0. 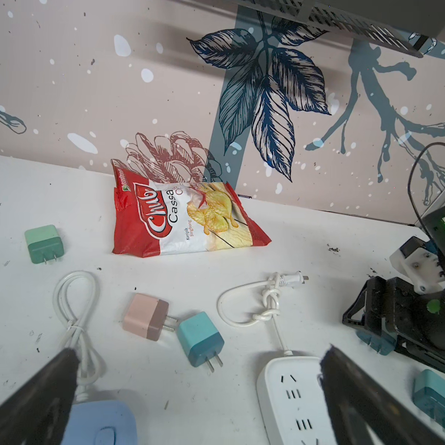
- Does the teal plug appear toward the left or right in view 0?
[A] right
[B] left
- B
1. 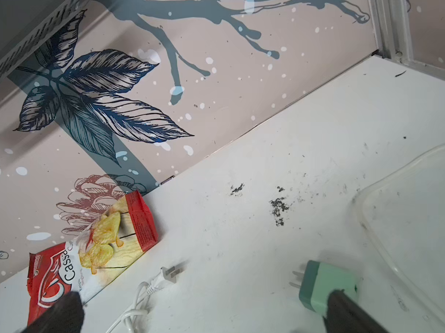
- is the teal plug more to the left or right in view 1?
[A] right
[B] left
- A
